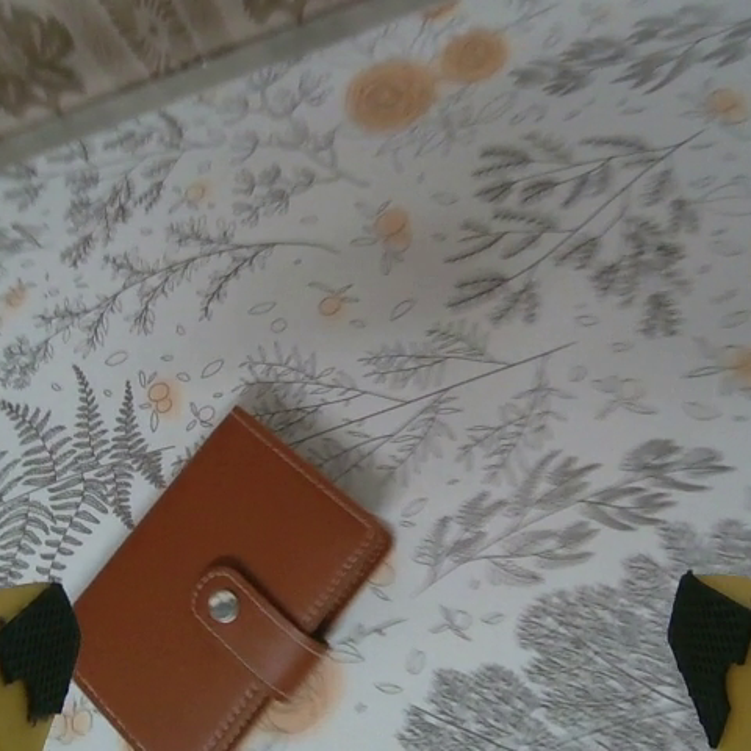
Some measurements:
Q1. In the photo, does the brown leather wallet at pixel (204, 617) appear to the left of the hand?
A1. Yes

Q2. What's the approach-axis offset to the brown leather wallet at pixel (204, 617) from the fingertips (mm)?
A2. 75 millimeters

